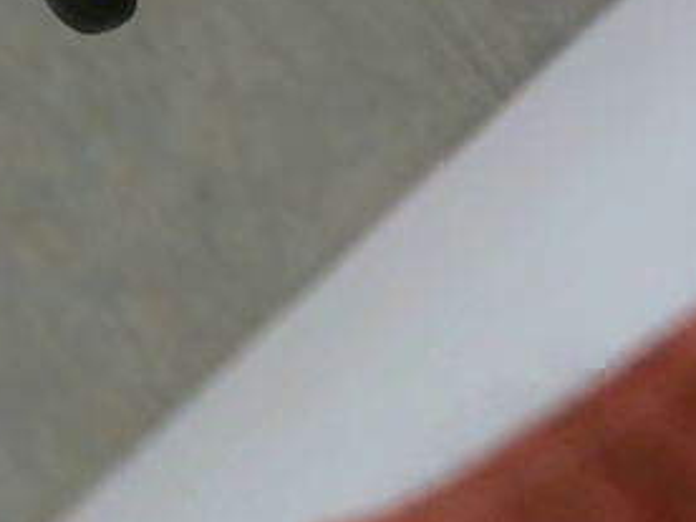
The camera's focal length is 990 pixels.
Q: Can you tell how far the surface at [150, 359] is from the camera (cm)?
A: 68.6cm
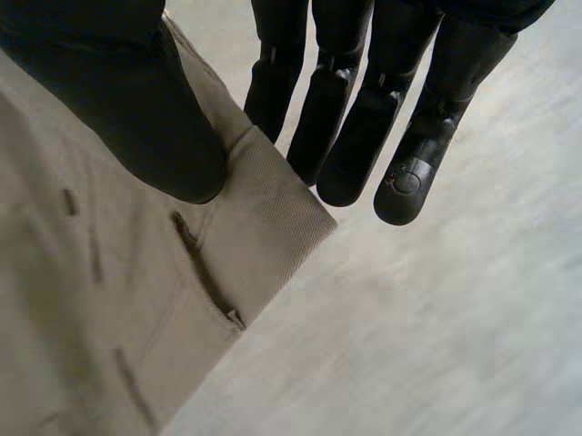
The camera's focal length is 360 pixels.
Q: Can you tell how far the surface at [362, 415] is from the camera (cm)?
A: 48.8cm
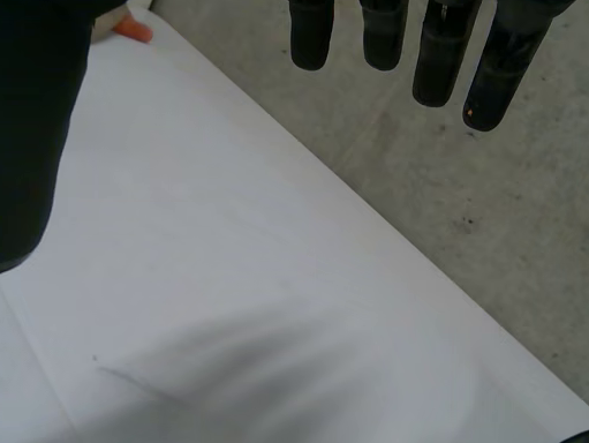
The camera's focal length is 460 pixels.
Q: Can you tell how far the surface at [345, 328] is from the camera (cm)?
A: 35.4cm
